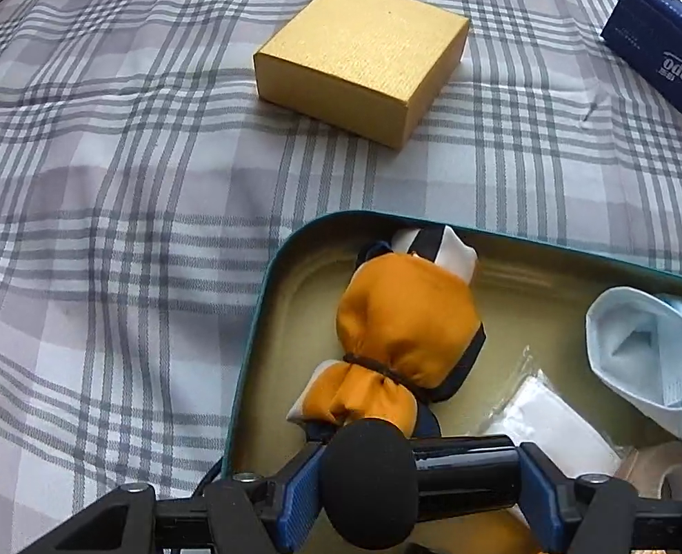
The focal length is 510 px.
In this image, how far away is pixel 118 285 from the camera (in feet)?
0.774

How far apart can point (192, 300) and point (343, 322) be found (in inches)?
3.17

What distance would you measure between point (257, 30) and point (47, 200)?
0.532ft

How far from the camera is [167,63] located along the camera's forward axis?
290mm

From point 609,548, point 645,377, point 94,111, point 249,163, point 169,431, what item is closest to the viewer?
point 609,548

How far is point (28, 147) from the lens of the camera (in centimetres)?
26.7

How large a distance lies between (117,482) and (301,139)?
0.608 ft

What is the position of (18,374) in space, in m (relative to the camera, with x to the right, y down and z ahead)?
(-0.144, 0.037, 0.192)

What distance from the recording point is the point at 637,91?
11.28 inches

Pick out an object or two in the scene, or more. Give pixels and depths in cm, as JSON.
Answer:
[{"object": "plaid sheet", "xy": [76, 175], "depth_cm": 25.4}, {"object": "orange pouch", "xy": [403, 340], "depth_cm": 18.3}, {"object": "gold box", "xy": [362, 61], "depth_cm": 23.8}, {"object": "black-headed puff applicator", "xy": [414, 483], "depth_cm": 11.9}, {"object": "white packet", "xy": [548, 416], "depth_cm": 18.9}, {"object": "pale blue mask", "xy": [662, 361], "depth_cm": 18.8}]

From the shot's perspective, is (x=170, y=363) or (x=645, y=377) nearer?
(x=645, y=377)

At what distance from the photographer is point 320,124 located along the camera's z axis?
0.264 meters

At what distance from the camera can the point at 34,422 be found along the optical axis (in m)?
0.178

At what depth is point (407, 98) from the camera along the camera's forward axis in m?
0.227

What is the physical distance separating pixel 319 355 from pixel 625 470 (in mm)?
143

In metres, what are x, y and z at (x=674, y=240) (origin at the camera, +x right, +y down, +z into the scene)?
(0.181, -0.025, 0.240)

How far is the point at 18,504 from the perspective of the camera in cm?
14.6

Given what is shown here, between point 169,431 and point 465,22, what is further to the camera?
point 465,22
